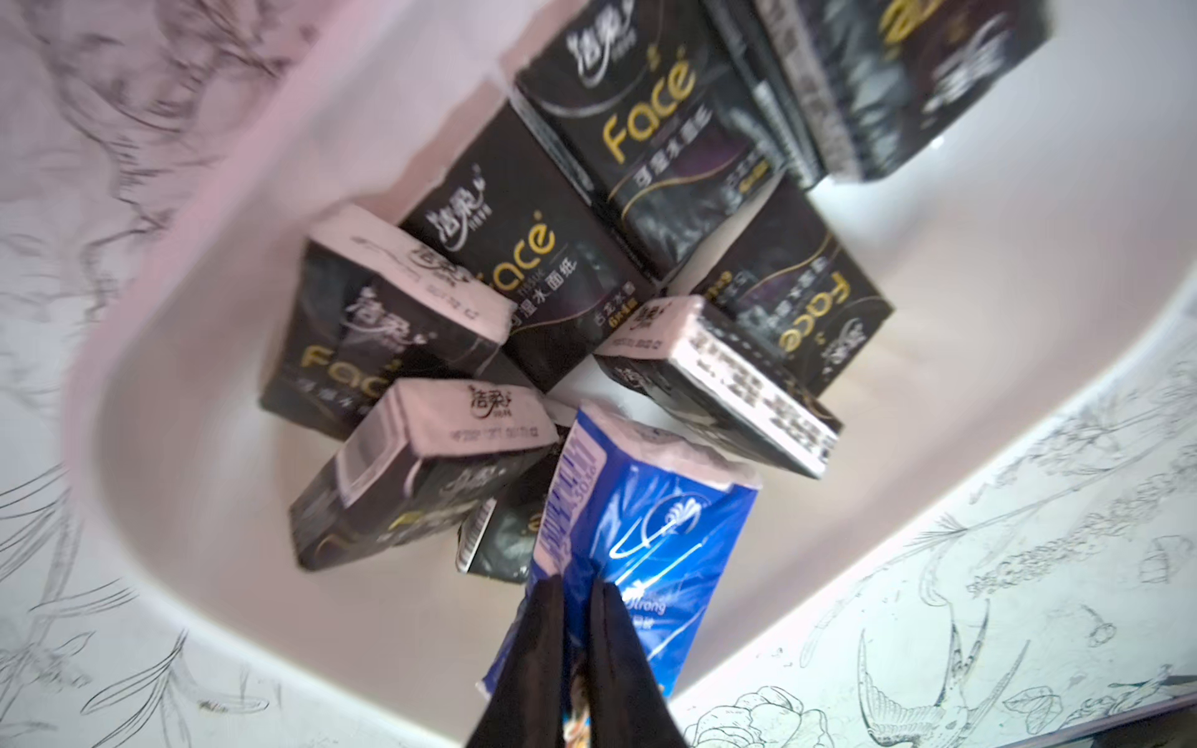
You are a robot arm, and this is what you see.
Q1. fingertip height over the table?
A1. Roughly 7 cm

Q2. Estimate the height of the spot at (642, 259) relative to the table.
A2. Roughly 2 cm

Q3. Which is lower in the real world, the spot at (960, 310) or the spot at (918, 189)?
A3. The spot at (918, 189)

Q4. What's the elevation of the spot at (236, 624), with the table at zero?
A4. Roughly 7 cm

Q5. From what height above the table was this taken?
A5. Roughly 14 cm

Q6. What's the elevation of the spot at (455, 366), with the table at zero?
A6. Roughly 4 cm

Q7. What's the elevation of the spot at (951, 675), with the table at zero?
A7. Roughly 0 cm

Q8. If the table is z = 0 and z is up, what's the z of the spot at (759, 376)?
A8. Roughly 5 cm

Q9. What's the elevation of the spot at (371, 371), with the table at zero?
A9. Roughly 4 cm

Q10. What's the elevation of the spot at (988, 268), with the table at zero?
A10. Roughly 3 cm

